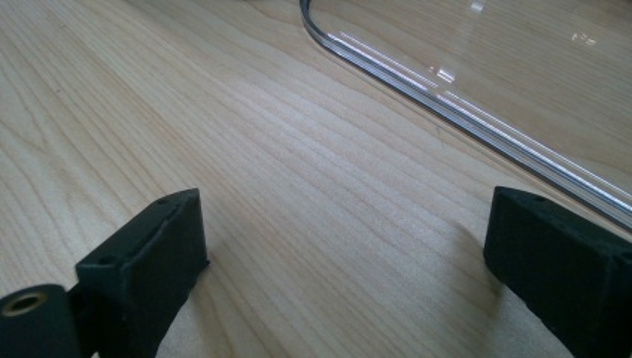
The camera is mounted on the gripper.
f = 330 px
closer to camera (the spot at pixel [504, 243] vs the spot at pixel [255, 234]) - The spot at pixel [504, 243]
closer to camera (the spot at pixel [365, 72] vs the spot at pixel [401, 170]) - The spot at pixel [401, 170]
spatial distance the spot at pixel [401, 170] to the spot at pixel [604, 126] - 8.1 cm
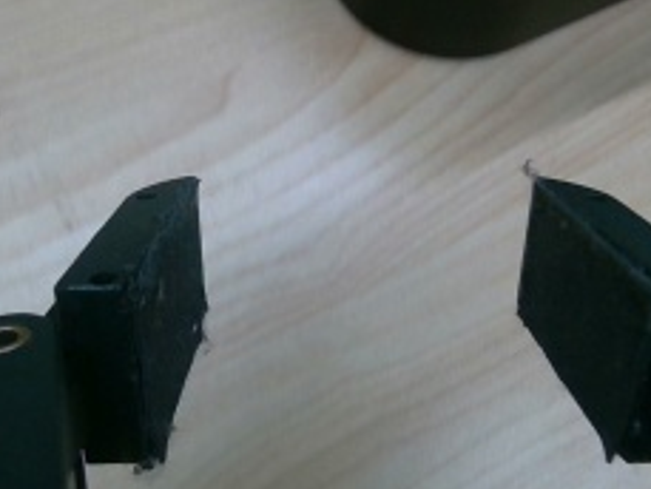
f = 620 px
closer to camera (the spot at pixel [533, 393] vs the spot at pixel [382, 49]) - The spot at pixel [533, 393]
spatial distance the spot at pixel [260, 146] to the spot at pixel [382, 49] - 5.7 cm
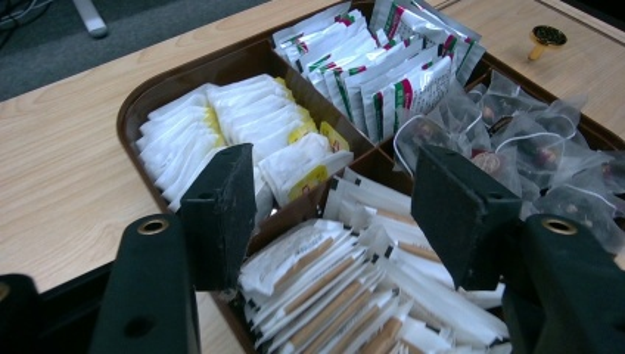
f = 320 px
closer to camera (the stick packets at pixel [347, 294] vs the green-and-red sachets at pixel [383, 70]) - The stick packets
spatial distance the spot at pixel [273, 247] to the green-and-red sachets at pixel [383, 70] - 14.4 cm
